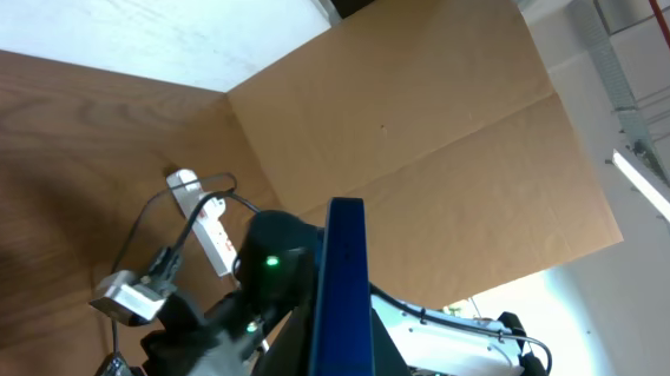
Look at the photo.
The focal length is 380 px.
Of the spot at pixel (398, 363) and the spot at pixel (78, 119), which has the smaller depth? It looks like the spot at pixel (398, 363) is nearer.
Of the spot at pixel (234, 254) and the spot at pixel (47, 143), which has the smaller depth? It looks like the spot at pixel (47, 143) is nearer.
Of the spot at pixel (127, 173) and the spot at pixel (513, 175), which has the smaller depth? It looks like the spot at pixel (127, 173) is nearer.
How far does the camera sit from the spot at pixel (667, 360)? It's about 122.9 inches away.
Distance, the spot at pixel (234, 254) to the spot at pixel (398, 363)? About 28.0 inches.
